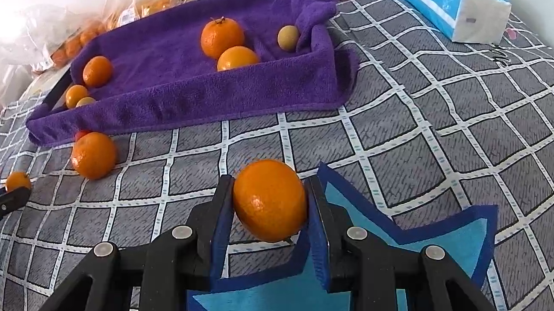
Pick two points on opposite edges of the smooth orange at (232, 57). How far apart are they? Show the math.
True size ≈ 3.0 cm
Opposite edges: (217, 61), (254, 53)
Apparent size = √((254 − 217)² + (61 − 53)²) = 38 px
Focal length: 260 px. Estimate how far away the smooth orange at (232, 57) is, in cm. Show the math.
Depth = focal length × true size ÷ apparent size = 260 × 3.0 ÷ 38 = 20.5 cm
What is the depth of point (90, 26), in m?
0.430
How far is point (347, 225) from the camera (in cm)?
8.3
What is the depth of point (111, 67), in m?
0.285
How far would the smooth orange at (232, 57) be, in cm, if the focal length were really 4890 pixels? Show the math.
Depth = focal length × true size ÷ apparent size = 4890 × 3.0 ÷ 38 = 386.1 cm
